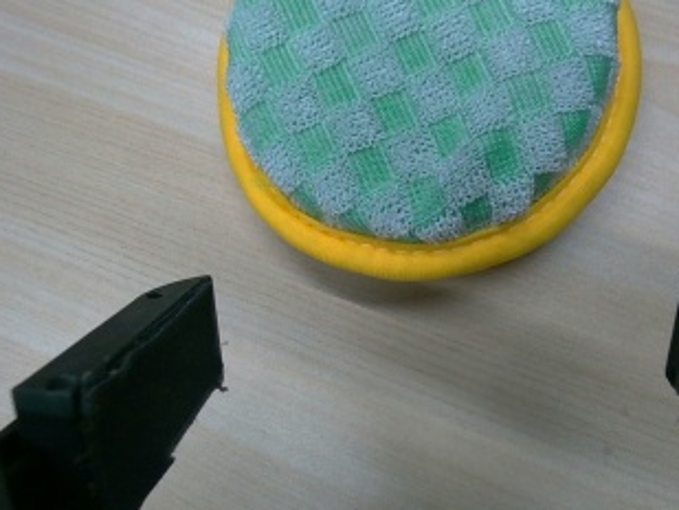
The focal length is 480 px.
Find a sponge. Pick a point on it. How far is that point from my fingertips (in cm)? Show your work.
Where the fingertips would meet: at (439, 291), depth ≈ 11.2 cm
Sponge: at (427, 122), depth ≈ 11.7 cm
Forward = object depth - fingertip depth = 11.7 - 11.2 = 0.5 cm
Right of the fingertips ≈ -0.2 cm
Down from the fingertips ≈ -4.1 cm
Distance = √(forward² + right² + down²) = √(0.5² + (-0.2)² + (-4.1)²) = 4.1 cm
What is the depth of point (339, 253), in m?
0.126
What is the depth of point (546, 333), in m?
0.136
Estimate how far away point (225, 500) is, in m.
0.138
